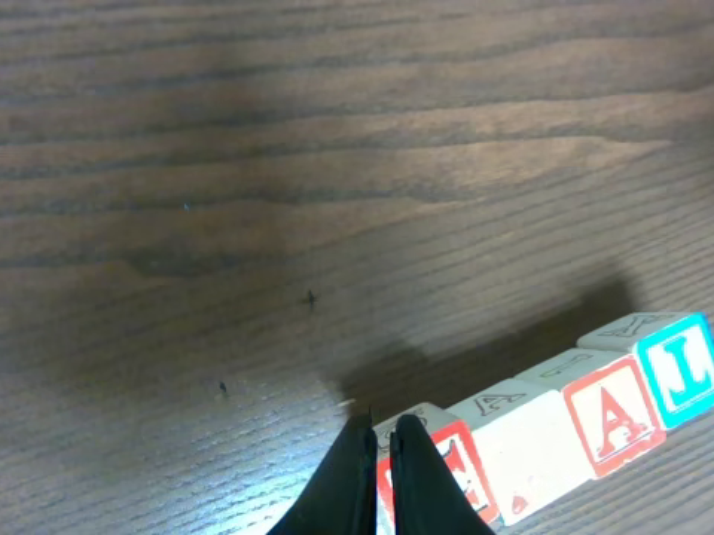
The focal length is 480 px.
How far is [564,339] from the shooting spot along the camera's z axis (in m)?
0.174

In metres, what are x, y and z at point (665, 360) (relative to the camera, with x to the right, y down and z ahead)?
(0.098, 0.029, 0.147)

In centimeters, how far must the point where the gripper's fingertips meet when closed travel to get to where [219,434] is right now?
7.2

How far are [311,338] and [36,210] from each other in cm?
8.9

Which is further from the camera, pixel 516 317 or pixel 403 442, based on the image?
pixel 516 317

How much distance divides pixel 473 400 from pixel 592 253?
2.97 inches

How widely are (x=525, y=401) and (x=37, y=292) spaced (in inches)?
5.67

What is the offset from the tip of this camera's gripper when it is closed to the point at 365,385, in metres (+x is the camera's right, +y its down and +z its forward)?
(-0.002, 0.005, 0.063)

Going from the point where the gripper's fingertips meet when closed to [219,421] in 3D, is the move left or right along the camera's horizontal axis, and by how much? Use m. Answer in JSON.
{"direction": "left", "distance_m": 0.046}

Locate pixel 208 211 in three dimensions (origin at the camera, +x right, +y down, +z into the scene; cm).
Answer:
(-4.6, -1.7, 15.4)

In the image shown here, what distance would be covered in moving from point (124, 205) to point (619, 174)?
0.590ft

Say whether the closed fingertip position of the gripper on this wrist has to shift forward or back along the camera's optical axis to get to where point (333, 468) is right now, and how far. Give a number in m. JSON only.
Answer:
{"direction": "back", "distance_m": 0.025}

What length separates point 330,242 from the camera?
0.161 meters

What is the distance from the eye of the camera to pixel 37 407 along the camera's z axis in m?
0.139

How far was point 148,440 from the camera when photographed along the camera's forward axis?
0.144m

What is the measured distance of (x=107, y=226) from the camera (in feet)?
0.486

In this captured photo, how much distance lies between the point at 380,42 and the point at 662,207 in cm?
13.0

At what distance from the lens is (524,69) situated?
0.183 m

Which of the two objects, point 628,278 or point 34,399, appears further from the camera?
point 628,278

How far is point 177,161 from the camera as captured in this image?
15.4cm

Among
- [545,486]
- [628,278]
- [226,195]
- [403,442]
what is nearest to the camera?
[403,442]

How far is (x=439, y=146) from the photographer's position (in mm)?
173

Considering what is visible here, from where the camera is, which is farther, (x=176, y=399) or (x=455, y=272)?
(x=455, y=272)

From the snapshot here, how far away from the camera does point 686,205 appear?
19.2cm

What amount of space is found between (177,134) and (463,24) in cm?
11.2

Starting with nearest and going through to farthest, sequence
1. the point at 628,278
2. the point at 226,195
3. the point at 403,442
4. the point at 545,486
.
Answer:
the point at 403,442, the point at 545,486, the point at 226,195, the point at 628,278

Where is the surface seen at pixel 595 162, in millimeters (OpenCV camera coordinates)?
(94, -41, 185)
